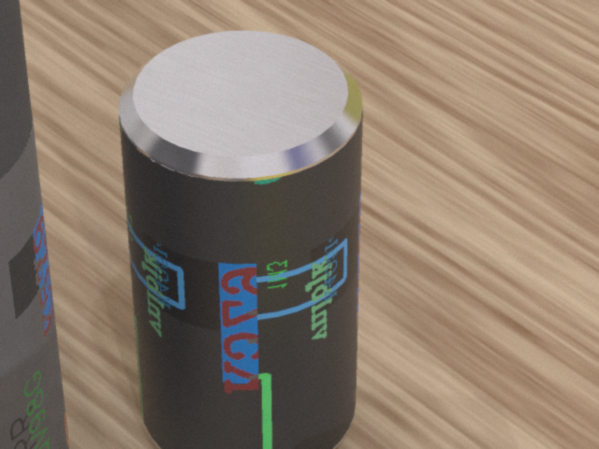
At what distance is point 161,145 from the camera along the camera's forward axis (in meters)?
0.505

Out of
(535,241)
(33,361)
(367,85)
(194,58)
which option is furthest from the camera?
(367,85)

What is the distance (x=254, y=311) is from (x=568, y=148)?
212mm

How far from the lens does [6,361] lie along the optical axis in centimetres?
47.8

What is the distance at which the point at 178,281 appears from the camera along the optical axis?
52.8 cm

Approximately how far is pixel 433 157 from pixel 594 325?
0.331ft

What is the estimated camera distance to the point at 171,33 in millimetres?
760

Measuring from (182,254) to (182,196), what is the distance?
2.1 centimetres

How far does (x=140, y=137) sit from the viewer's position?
1.672 ft

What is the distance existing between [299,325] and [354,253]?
26mm

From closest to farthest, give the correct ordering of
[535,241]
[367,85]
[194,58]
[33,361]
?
[33,361], [194,58], [535,241], [367,85]

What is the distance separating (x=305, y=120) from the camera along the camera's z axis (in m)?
0.511

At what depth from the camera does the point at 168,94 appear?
520 millimetres

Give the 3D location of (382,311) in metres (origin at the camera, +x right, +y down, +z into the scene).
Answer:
(0.027, 0.029, 0.635)

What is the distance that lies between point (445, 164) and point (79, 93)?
14.2 centimetres

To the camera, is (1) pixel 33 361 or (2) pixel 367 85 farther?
(2) pixel 367 85

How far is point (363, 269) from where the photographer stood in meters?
0.651

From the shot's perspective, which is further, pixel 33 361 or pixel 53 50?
pixel 53 50

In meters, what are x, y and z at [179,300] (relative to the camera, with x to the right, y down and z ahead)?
(-0.033, 0.021, 0.532)

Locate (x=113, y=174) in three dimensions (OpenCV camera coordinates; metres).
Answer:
(-0.066, -0.018, 0.691)

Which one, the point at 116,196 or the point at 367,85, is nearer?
the point at 116,196

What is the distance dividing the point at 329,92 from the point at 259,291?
0.187ft

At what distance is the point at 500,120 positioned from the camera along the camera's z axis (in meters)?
0.716
